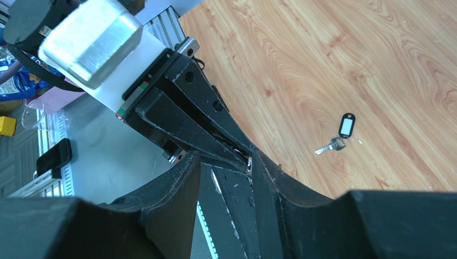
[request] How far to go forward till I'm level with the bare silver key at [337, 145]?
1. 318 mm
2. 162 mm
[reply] 2. 162 mm
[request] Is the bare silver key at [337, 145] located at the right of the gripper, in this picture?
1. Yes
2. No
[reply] 1. Yes
